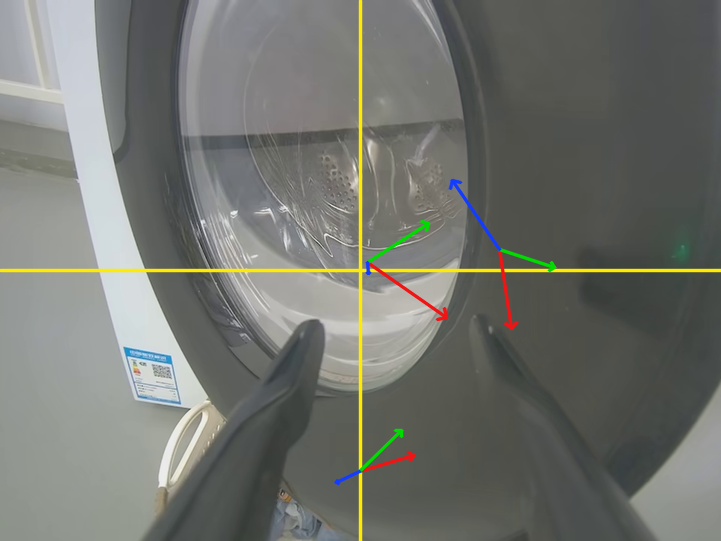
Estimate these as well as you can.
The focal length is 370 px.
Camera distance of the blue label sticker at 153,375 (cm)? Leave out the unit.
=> 55.8
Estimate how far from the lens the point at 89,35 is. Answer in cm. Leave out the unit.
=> 33.4
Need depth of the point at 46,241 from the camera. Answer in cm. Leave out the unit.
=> 94.6
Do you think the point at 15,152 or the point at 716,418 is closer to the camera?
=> point at 716,418
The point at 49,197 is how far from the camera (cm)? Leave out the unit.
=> 112.7
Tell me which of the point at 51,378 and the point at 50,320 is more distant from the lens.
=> point at 50,320
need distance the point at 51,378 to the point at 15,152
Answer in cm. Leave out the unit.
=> 87.2
